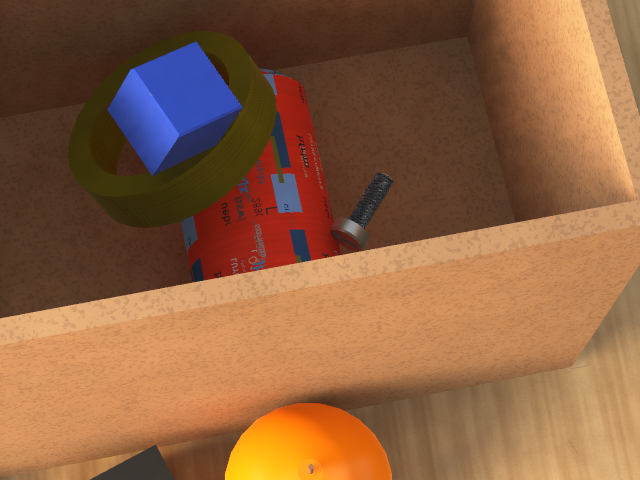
the bolt located at x=362, y=214 distance to camera (m): 0.808
point-to-point distance the spot at pixel x=262, y=153–the cube located at x=174, y=107 (m): 0.108
distance camera to the cube located at x=174, y=107 (m): 0.704
the spot at pixel x=37, y=21 camera range (m): 0.795
distance camera to the spot at pixel x=174, y=401 (m): 0.754
depth of the spot at pixel x=500, y=22 (m): 0.825
